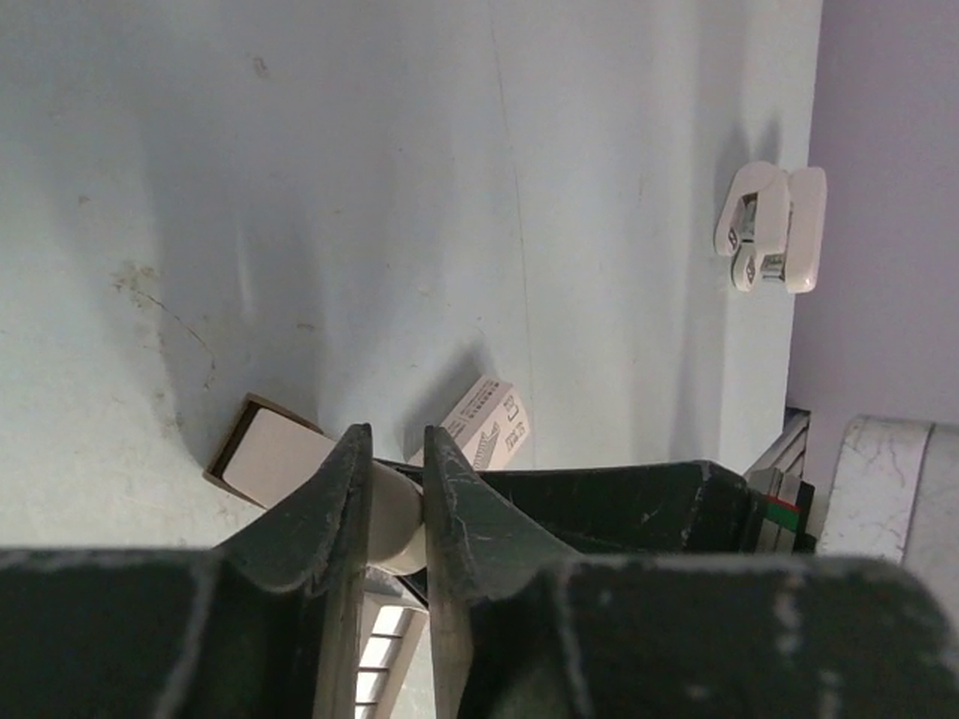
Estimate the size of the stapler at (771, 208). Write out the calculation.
Real size ≈ 7.8 cm
Edges: (764, 278), (776, 167)
Apparent size = √((776 − 764)² + (278 − 167)²) = 112 px
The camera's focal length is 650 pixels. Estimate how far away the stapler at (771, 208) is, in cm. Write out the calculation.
Distance from the camera = focal length × real size ÷ apparent size = 650 × 7.8 ÷ 112 = 45.3 cm
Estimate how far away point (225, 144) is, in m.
0.18
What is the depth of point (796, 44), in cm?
49.9
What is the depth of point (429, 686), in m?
0.29
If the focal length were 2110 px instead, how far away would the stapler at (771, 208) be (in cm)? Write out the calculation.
Distance from the camera = focal length × real size ÷ apparent size = 2110 × 7.8 ÷ 112 = 146.9 cm
